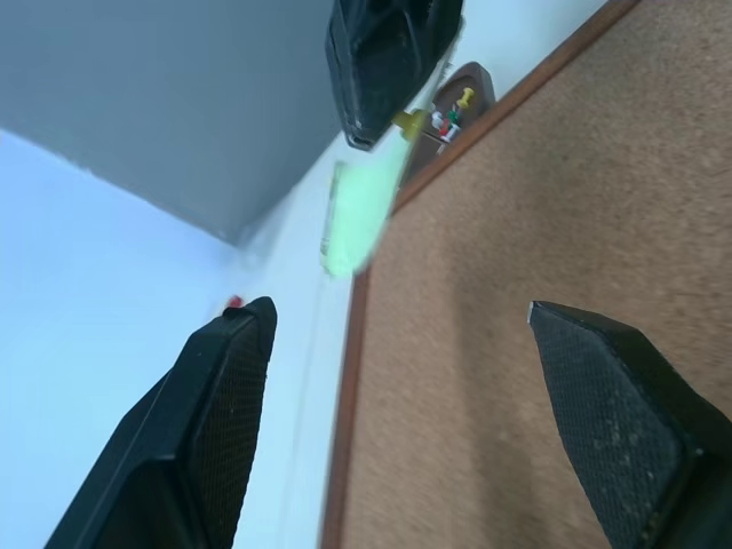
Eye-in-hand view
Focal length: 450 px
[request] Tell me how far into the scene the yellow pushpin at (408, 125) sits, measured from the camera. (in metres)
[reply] The camera is 0.108 metres from the yellow pushpin at (408, 125).
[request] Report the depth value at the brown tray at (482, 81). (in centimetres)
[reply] Around 28.8 centimetres.
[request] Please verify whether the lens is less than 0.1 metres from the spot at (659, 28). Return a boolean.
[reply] false
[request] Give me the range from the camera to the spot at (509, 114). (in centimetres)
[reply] Around 24.5 centimetres.
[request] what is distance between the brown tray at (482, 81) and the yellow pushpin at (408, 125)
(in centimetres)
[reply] Around 21.2 centimetres.
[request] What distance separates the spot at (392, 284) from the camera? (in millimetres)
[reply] Somewhere near 269 millimetres.
